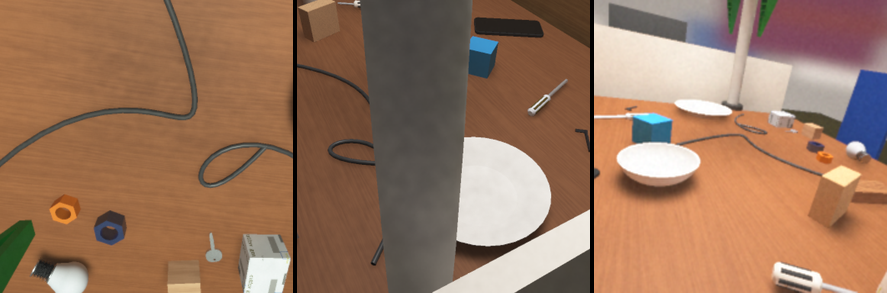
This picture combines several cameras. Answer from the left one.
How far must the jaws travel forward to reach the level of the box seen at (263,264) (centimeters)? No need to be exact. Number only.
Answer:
20
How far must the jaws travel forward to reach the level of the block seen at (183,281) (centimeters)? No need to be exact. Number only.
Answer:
21
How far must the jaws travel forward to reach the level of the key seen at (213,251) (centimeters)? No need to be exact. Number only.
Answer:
24
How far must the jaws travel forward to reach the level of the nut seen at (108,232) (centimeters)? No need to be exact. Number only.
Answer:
23
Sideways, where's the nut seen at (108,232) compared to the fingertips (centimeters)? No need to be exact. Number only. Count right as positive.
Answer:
-11
